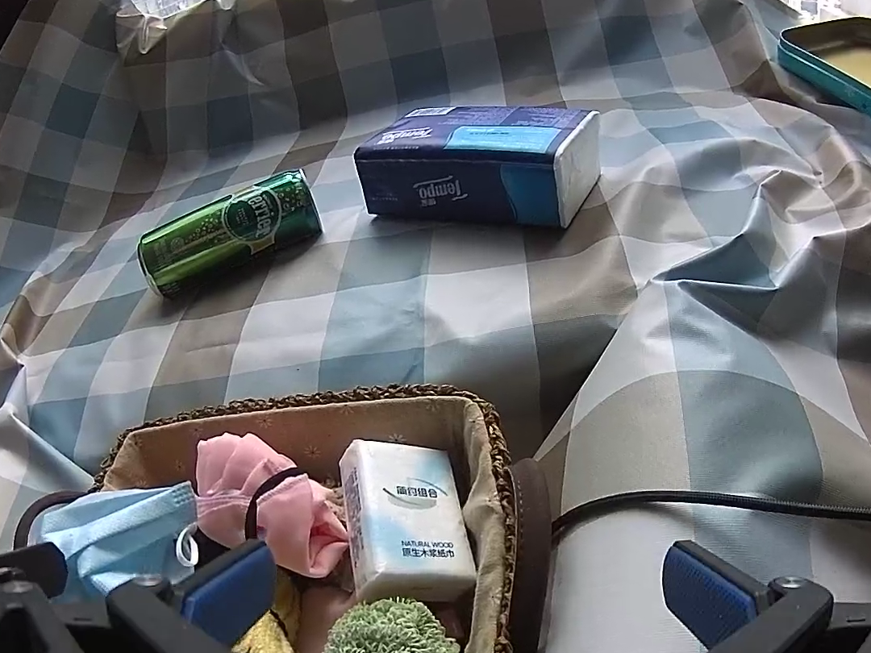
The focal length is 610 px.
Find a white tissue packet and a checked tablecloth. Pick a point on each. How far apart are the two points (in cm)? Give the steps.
White tissue packet: pixel (407, 517), depth ≈ 27.0 cm
Checked tablecloth: pixel (741, 319), depth ≈ 29.4 cm
Offset in the image plane ≈ 19.4 cm
Depth offset = 29.4 - 27.0 = 2.4 cm
Total distance = √(offset in the image plane² + depth offset²) = √(19.4² + 2.4²) = 19.5 cm
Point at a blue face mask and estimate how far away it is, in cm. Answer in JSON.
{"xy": [113, 537], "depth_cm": 22.5}
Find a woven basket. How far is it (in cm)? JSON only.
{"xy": [499, 465], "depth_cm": 27.1}
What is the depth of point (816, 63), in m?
0.457
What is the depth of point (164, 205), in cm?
60.7
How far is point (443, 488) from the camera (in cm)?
29.5
